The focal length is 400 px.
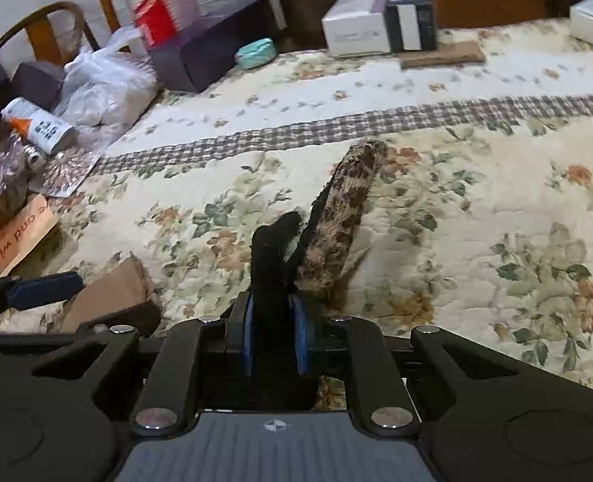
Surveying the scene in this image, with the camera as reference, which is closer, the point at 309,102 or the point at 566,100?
the point at 566,100

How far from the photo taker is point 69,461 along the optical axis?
0.042m

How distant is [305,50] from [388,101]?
0.147 m

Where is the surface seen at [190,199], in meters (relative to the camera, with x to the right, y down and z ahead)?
(-0.075, -0.029, 0.278)

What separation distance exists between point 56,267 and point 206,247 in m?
0.132

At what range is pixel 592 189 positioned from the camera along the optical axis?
190 millimetres

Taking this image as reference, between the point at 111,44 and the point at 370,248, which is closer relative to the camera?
the point at 370,248

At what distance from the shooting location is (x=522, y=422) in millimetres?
52

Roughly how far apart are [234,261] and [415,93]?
18.9 cm

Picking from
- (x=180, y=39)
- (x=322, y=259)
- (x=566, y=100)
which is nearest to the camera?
(x=322, y=259)

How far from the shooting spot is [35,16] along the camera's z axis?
1.063 m

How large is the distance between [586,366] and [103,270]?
28.8 centimetres

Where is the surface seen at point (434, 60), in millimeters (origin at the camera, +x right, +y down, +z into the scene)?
(120, -151, 303)

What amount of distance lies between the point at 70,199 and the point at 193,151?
0.128m

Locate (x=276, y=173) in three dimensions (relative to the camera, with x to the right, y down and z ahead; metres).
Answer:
(-0.013, -0.046, 0.270)

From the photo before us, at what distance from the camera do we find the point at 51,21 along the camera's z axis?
1.110 metres

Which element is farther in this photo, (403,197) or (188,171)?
(188,171)

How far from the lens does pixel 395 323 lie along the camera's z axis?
18.1cm

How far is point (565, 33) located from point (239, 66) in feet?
1.171

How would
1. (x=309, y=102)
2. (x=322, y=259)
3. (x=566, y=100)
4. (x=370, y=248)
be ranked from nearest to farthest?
1. (x=322, y=259)
2. (x=370, y=248)
3. (x=566, y=100)
4. (x=309, y=102)

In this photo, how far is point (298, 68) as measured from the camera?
0.363 m

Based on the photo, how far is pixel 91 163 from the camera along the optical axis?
0.347 meters

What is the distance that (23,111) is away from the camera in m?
0.327
